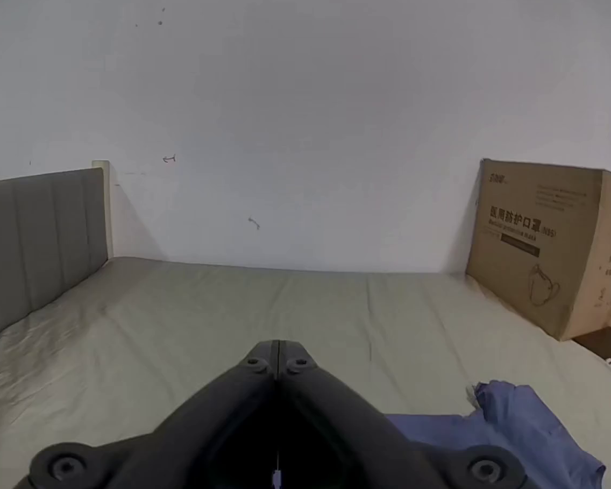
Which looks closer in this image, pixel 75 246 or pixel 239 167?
pixel 75 246

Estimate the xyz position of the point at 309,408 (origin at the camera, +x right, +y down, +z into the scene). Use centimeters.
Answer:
(0.2, 4.5, 7.7)

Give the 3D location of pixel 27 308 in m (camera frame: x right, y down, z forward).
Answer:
(-0.705, 0.191, 0.556)

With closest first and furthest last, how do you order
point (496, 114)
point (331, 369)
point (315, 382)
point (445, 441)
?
point (315, 382)
point (445, 441)
point (331, 369)
point (496, 114)

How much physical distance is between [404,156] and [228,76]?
0.706m

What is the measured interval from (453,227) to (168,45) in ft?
4.346

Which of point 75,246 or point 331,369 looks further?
point 75,246

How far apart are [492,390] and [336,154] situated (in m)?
0.865

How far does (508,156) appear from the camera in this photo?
1.114m

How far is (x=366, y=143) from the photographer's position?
1.049 meters

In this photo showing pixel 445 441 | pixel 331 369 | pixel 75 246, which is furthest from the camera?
pixel 75 246

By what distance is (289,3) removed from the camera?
87.2 cm

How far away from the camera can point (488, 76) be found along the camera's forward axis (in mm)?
1008

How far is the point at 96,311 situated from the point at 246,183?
650mm

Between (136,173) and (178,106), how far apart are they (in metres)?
0.299

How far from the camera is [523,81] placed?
102.1 centimetres

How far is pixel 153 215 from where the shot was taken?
1.051m

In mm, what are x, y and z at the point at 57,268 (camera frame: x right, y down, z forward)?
(-714, 92, 694)

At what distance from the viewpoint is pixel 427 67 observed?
983mm

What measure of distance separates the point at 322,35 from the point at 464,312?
1045 millimetres

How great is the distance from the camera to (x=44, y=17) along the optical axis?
73.4cm

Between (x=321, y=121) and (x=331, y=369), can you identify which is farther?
(x=321, y=121)

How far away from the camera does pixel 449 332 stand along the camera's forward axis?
0.743 metres
